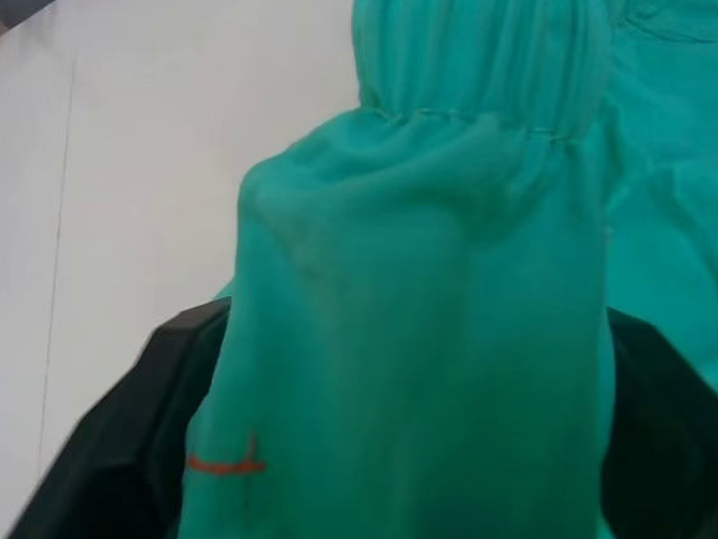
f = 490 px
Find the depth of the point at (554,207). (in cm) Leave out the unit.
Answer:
7.1
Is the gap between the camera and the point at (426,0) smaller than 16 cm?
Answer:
Yes
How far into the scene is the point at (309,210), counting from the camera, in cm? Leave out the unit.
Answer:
7.1
